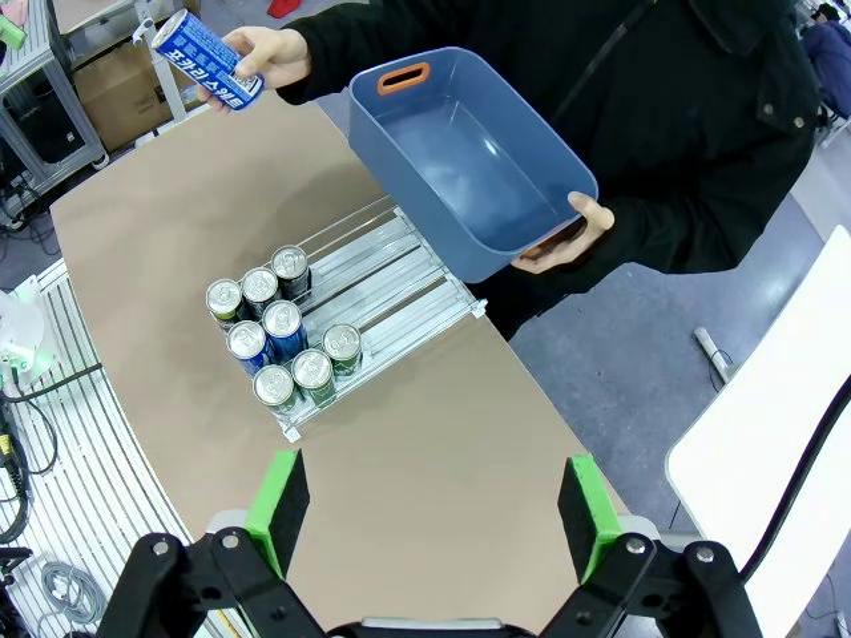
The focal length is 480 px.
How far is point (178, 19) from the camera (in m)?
0.382
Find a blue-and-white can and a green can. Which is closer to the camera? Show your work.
Blue-and-white can: at (184, 40), depth ≈ 38.9 cm
Green can: at (311, 366), depth ≈ 59.4 cm
Depths: 38.9 < 59.4
Closer to the camera: blue-and-white can
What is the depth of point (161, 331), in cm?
71.5
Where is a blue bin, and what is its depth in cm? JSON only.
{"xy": [450, 140], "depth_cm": 61.8}
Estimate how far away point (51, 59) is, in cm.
108.6
